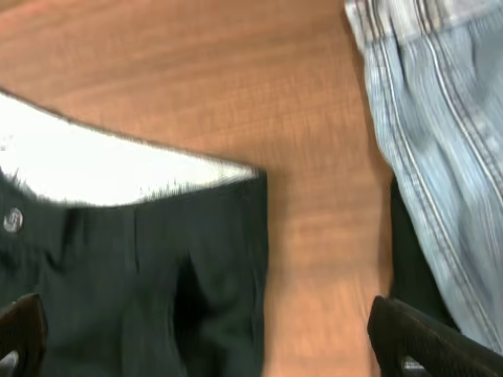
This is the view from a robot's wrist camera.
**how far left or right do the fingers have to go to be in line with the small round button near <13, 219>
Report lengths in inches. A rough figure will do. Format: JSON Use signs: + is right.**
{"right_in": -7}

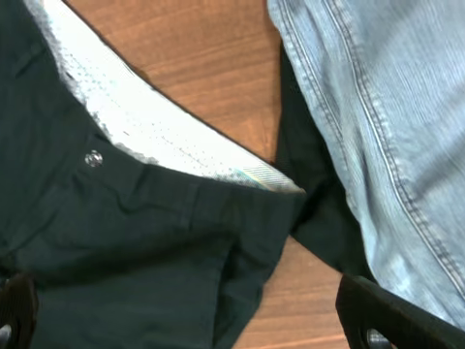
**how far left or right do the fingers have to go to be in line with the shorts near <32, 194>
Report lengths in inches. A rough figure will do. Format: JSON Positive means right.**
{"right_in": -7}

